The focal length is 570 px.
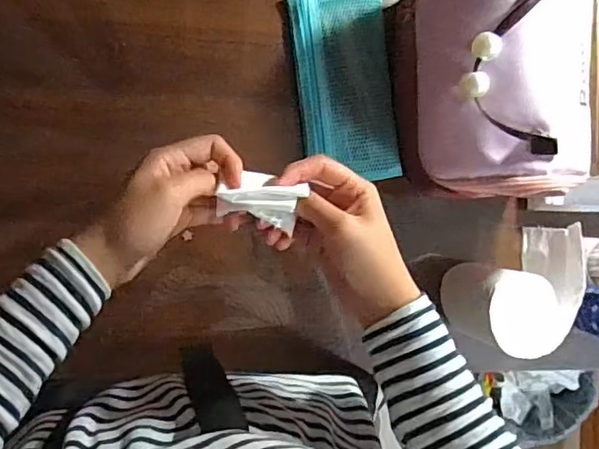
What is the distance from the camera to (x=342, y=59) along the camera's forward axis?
0.625m

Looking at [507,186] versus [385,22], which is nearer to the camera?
[507,186]

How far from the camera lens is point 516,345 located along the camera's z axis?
1.831ft

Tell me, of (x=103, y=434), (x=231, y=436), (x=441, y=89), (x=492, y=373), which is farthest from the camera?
(x=492, y=373)

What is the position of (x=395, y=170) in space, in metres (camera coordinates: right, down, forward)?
(0.108, -0.061, 0.638)

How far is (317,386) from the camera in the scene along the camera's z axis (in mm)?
517

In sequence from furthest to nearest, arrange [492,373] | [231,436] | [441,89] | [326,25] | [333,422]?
[492,373] > [326,25] > [441,89] > [333,422] > [231,436]

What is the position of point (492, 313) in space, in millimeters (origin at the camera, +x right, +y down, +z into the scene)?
(187, 85, 559)

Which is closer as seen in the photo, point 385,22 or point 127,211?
point 127,211

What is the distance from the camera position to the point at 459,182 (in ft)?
1.761

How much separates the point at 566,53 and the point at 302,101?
266 mm

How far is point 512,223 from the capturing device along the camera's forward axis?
2.268ft

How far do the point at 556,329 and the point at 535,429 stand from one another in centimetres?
76.9

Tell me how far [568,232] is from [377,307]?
322mm

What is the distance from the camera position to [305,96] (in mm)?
625

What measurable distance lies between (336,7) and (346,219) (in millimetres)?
330

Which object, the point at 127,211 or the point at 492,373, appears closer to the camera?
the point at 127,211

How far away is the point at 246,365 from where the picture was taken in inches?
29.85

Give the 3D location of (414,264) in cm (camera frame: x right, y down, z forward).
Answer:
(15.2, 5.2, 76.2)

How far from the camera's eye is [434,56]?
524mm

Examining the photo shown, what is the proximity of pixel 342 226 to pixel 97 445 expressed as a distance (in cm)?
22.9

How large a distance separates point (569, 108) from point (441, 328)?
24.6cm

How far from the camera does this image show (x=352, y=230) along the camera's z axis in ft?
1.283
